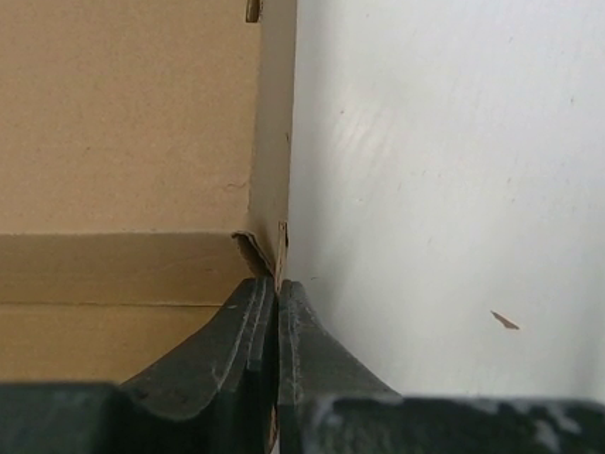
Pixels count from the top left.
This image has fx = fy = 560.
Which sits further from the lens, the paper box @ (50, 67) or pixel (495, 111)?
Farther: pixel (495, 111)
Which sits further from the lens, pixel (185, 108) or pixel (214, 408)?
Farther: pixel (185, 108)
Which sits further from the lens, pixel (31, 48) or pixel (317, 135)?
Farther: pixel (317, 135)
From this vantage point, how far off is pixel (339, 236)?
Close to 7.6 in.
From the camera, how far is pixel (399, 72)?
I'd say 8.4 in.
How far is the paper box @ (50, 67) to pixel (317, 135)?
That's roughly 3.7 in.
Measure how far pixel (339, 236) and pixel (214, 408) are from each other.
roughly 5.2 in
